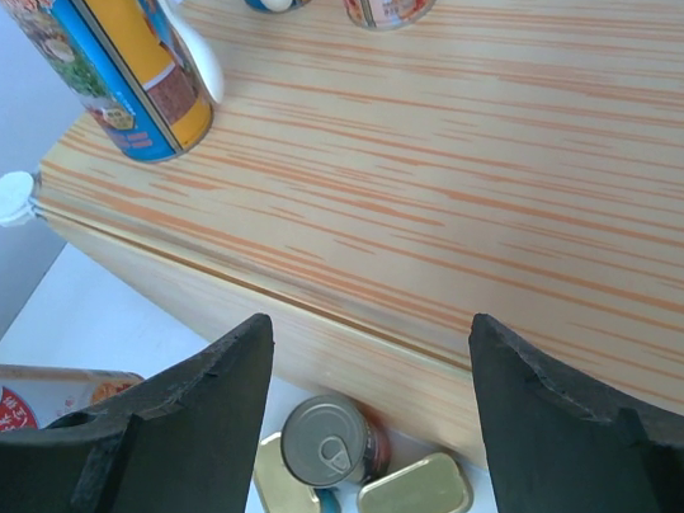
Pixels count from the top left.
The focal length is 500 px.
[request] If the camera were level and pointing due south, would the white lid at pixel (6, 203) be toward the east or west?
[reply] east
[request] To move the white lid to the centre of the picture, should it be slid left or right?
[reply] right
